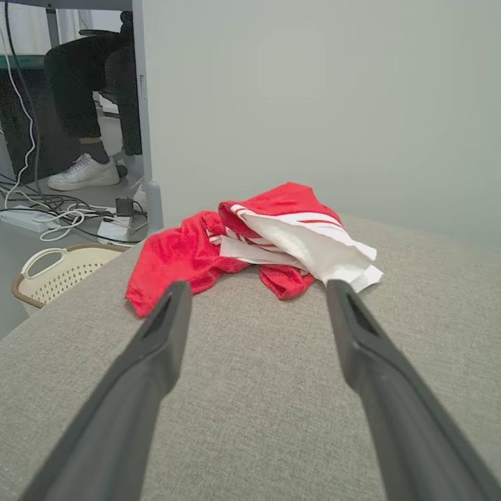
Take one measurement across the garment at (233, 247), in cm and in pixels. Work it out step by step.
Actual span ~ 20.3 cm
Endpoints: (138, 258), (347, 234)
Span in the image = sqrt((347 - 138)**2 + (258 - 234)**2) = 210 px
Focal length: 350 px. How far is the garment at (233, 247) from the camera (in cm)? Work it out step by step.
Distance from the camera = focal length * actual span / span in the image = 350 * 20.3 / 210 = 33.8 cm
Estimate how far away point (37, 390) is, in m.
0.22
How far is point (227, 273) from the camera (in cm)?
34.1
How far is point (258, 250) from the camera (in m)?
0.34
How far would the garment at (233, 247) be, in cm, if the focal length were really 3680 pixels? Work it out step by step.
Distance from the camera = focal length * actual span / span in the image = 3680 * 20.3 / 210 = 355.7 cm
